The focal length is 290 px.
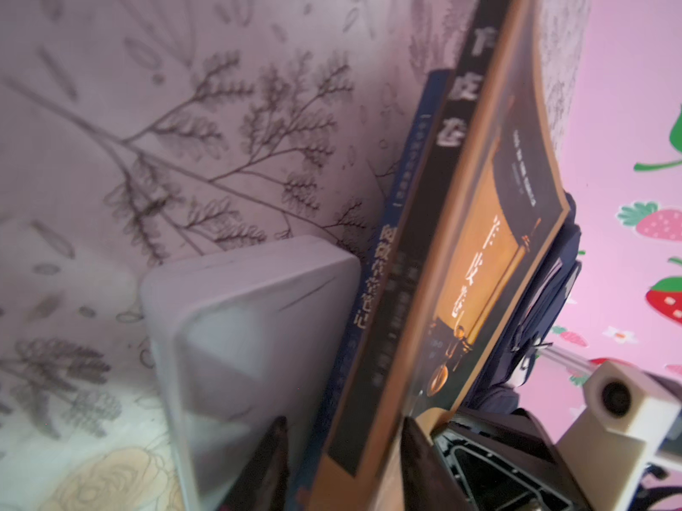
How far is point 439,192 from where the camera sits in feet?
0.263

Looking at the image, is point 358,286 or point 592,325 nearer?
point 358,286

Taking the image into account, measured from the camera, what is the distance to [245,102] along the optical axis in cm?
8.2

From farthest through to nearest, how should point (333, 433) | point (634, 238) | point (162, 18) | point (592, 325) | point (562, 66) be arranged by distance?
point (592, 325) > point (634, 238) > point (562, 66) > point (333, 433) > point (162, 18)

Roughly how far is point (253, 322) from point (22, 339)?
0.048 meters

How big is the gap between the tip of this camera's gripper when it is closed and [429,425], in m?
0.085

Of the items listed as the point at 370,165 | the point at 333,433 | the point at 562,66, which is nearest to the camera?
the point at 333,433

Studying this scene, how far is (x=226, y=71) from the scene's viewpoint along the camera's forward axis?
0.077 m

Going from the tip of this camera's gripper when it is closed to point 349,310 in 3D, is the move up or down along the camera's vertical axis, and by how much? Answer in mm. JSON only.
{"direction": "up", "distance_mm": 36}

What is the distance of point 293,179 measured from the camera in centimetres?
10.0

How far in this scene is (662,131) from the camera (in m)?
0.352

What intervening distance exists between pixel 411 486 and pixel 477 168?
8.5 cm

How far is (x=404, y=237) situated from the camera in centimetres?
8.5

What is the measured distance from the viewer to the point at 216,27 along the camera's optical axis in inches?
2.85

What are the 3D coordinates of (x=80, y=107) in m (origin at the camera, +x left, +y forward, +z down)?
(0.052, 0.060, -0.028)

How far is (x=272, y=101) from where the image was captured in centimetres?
8.7

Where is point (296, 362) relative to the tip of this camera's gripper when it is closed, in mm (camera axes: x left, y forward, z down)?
(16, 0, -22)

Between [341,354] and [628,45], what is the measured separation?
0.460 metres

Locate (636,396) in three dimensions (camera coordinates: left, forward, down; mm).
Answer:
(-161, 149, 72)

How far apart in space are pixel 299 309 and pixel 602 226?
0.616 meters

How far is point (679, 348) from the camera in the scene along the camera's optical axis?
0.565 m

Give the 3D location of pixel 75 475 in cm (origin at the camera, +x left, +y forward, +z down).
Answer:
(7.3, 7.8, 5.7)

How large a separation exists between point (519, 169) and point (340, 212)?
3.23 inches

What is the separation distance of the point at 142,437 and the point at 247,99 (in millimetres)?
100

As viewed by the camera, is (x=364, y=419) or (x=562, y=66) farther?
(x=562, y=66)

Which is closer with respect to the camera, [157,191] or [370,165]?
[157,191]

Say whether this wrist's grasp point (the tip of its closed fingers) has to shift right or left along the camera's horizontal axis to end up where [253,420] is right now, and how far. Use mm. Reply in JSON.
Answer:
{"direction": "left", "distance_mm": 28}
